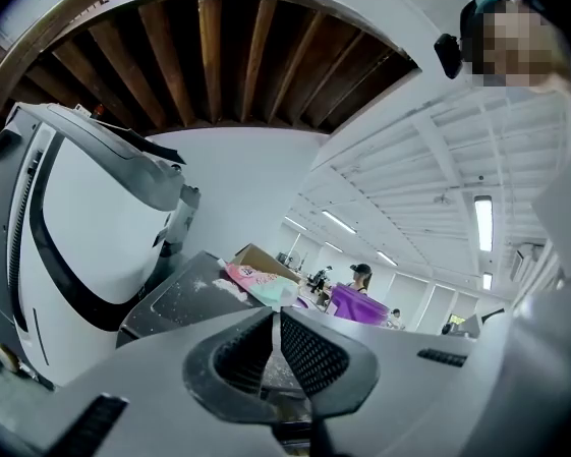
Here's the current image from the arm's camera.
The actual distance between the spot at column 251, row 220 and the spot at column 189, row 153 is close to 2.9 feet.
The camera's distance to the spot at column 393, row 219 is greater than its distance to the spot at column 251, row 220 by 4.4 feet.
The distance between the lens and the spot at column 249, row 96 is 3.4 feet.
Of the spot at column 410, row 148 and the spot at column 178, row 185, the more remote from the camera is the spot at column 410, row 148.
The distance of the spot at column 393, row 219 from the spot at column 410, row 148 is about 6.0 feet.
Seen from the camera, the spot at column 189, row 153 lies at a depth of 4.0 feet.
